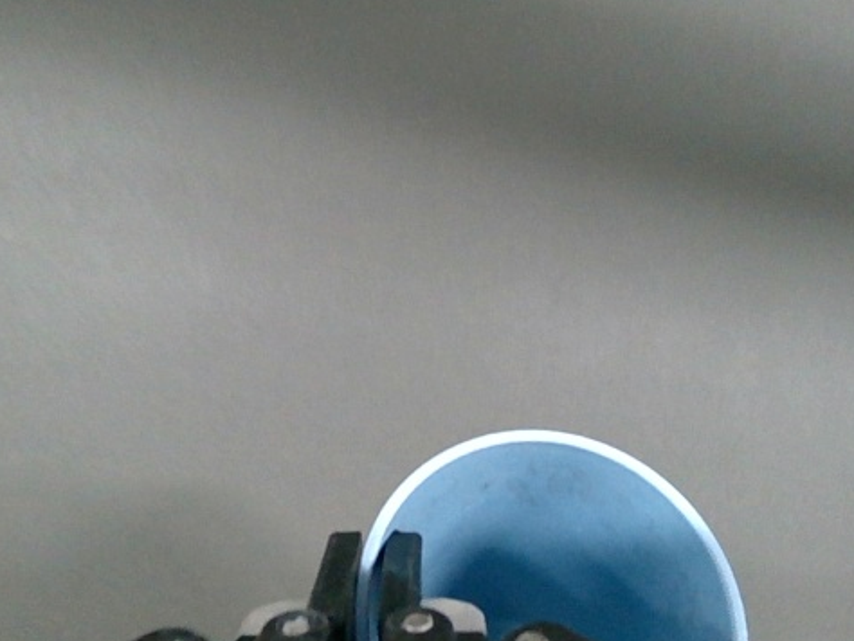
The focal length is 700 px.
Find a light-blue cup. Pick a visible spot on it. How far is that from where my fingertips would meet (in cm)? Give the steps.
Where the fingertips would meet: at (376, 604), depth: about 16.4 cm
Light-blue cup: at (545, 526), depth: about 18.7 cm
Ahead = object depth - fingertip depth = 18.7 - 16.4 = 2.3 cm
Right of the fingertips: about 4.4 cm
Down from the fingertips: about -1.2 cm
Straight-line distance = sqrt(ahead^2 + right^2 + down^2) = sqrt(2.3^2 + 4.4^2 + (-1.2)^2) = 5.1 cm
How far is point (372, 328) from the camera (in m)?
0.357
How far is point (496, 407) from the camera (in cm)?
36.4
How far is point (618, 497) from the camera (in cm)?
16.9
